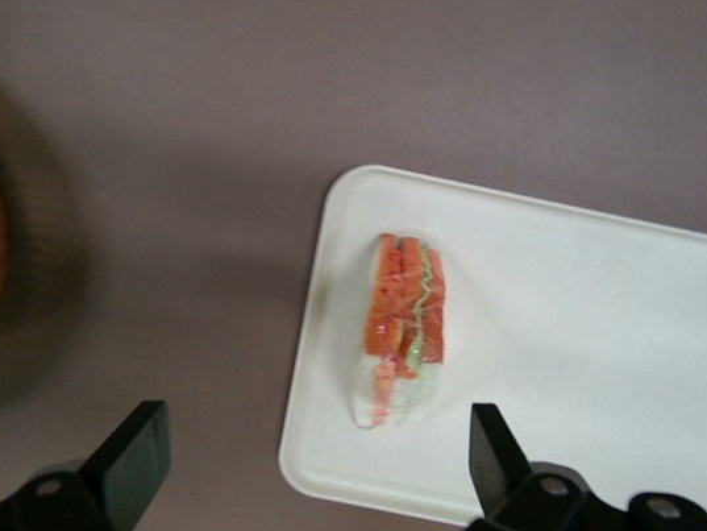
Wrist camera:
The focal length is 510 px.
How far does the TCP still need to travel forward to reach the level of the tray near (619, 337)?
Measured along the approach axis, the fingertips are short of the tray by 20.4 centimeters.
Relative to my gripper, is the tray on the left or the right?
Measured against the claw, the tray lies right.
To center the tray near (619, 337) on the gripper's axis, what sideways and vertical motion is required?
To center the tray near (619, 337) on the tool axis, the gripper moves 20.3 centimeters to the right and 5.0 centimeters down.
